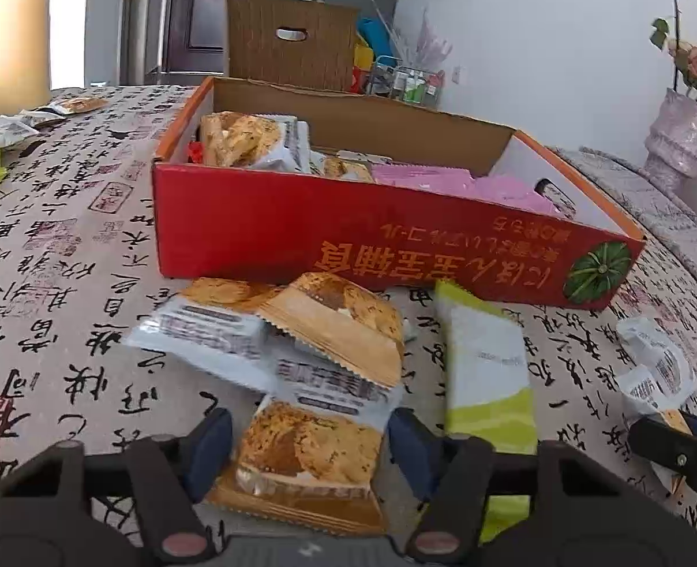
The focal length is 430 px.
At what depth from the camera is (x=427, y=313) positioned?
0.824 feet

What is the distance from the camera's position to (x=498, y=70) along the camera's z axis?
4.975ft

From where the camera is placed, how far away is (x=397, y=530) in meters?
0.140

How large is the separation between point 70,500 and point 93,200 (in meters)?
0.277

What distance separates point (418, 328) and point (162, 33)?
472.5 cm

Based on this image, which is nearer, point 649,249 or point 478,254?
point 478,254

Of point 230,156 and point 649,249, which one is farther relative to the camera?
point 649,249

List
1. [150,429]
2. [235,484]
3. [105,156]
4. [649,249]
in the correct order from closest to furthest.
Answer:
[235,484], [150,429], [105,156], [649,249]

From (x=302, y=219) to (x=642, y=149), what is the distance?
1.071 metres

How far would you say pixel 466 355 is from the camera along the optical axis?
0.198m

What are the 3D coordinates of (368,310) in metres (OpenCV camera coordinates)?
(0.009, 0.011, 0.182)

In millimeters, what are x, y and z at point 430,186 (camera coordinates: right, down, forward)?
(57, -67, 288)

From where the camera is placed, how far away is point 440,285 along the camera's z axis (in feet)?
0.810

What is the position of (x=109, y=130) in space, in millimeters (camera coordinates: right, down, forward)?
(-258, -175, 403)

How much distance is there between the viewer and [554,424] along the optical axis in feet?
0.660

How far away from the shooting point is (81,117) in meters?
0.436

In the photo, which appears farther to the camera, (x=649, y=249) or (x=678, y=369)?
(x=649, y=249)

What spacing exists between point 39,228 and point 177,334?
0.568ft

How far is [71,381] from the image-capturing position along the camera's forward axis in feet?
0.519

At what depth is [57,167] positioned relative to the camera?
317 mm

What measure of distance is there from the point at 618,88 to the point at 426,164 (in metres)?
0.923

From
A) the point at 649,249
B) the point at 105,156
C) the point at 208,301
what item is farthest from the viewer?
the point at 649,249

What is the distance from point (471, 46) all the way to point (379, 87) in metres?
0.600
